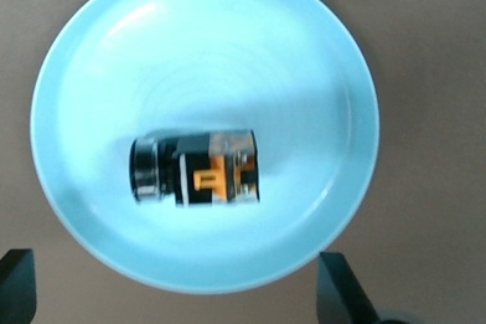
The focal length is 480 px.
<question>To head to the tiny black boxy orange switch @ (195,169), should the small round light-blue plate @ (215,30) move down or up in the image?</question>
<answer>down</answer>
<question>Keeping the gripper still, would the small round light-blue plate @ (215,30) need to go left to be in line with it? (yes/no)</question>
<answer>yes</answer>
